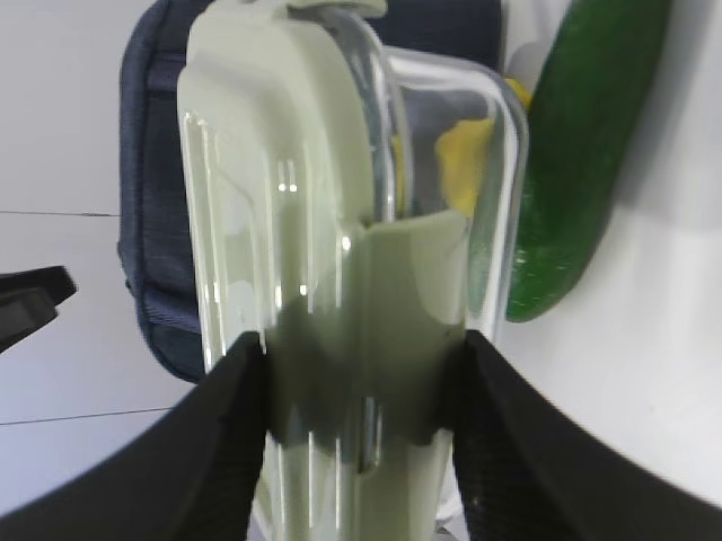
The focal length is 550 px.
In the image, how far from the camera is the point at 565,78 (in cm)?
21.4

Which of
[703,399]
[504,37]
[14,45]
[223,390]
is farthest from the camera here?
[14,45]

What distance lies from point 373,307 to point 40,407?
1186mm

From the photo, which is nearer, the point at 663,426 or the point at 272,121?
the point at 272,121

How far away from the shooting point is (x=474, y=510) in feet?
0.329

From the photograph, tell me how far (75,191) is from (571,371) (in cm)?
94.5

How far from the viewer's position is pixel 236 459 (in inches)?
3.43

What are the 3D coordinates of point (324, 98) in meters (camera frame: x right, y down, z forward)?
(-0.006, -0.024, 0.089)

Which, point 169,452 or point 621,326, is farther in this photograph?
point 621,326

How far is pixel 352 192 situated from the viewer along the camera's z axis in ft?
0.286

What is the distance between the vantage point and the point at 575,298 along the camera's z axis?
263 mm

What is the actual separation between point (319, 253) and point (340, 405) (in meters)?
0.027

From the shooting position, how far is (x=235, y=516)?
86 mm

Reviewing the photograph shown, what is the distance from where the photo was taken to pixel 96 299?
1.029 m

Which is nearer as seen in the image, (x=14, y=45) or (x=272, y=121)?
(x=272, y=121)

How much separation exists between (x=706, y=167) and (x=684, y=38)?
0.050 metres

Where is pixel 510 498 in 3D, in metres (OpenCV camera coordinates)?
(0.020, 0.034, 0.077)

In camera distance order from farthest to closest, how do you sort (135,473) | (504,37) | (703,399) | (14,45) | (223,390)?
(14,45), (504,37), (703,399), (223,390), (135,473)

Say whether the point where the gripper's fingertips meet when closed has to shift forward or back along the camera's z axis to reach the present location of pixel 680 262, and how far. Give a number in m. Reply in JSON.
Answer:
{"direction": "forward", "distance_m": 0.091}

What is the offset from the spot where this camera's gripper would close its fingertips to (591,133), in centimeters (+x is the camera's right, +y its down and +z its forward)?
(8.8, -7.0, 9.1)

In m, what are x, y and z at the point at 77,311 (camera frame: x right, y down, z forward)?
(-0.524, 0.113, 1.021)

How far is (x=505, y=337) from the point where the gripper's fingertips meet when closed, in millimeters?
213

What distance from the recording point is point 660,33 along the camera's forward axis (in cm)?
20.9

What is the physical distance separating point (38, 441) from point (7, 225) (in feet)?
1.443

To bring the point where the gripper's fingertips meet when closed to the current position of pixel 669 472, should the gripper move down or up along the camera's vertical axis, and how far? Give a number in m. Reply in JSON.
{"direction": "down", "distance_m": 0.062}

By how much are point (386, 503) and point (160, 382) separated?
3.710ft

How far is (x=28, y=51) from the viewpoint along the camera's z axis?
2.844 ft
